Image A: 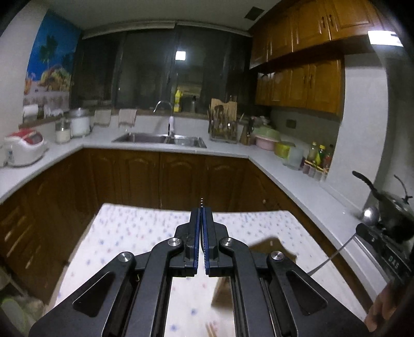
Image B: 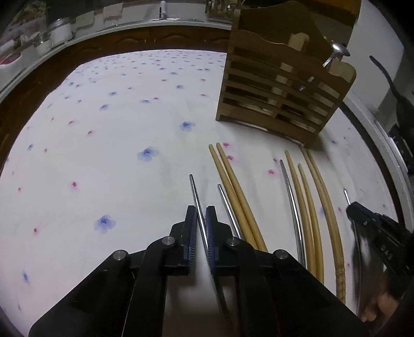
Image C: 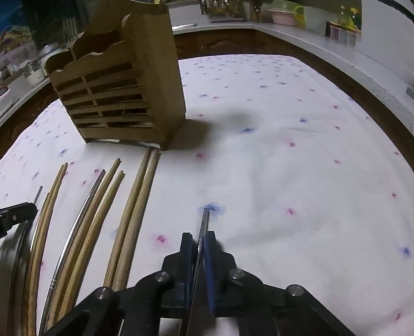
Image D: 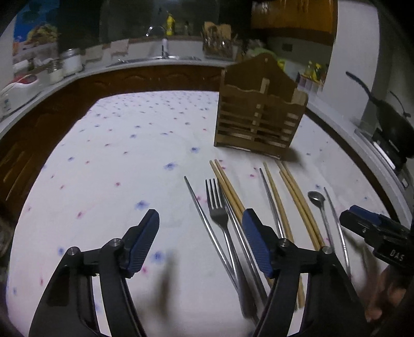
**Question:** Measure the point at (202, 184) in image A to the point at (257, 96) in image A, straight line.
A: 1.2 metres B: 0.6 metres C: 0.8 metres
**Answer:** A: 1.2 metres

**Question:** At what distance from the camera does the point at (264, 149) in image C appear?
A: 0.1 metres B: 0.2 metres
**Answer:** B: 0.2 metres

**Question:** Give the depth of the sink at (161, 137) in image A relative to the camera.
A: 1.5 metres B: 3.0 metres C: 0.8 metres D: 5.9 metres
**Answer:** A: 1.5 metres

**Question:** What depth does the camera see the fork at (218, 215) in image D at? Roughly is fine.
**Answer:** 0.2 metres.

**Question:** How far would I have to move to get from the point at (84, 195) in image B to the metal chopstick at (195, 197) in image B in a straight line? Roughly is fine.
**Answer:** 0.1 metres.

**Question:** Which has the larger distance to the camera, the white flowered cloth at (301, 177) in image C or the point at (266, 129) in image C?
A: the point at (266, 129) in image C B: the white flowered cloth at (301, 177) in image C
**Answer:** A: the point at (266, 129) in image C

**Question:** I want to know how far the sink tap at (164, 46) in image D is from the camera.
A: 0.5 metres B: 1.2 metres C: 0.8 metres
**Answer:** B: 1.2 metres

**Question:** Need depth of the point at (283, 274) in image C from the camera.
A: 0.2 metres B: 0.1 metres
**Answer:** B: 0.1 metres

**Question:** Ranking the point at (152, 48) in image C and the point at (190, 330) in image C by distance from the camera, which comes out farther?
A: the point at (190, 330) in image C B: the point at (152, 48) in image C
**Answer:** B: the point at (152, 48) in image C

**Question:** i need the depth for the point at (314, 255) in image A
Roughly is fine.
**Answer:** 0.4 metres.

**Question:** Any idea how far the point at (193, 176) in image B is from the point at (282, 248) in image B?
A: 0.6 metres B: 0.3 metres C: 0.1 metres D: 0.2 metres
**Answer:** C: 0.1 metres

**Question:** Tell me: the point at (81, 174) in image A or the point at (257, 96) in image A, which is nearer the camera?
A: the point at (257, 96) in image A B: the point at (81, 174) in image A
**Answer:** B: the point at (81, 174) in image A

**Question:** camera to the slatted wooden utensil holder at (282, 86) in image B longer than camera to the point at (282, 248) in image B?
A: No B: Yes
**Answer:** B: Yes

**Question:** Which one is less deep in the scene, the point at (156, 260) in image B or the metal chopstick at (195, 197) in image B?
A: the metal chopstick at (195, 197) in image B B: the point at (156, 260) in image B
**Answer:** B: the point at (156, 260) in image B

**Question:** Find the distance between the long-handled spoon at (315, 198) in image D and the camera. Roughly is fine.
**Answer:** 0.2 metres.

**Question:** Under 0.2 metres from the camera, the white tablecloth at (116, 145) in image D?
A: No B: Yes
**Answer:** A: No

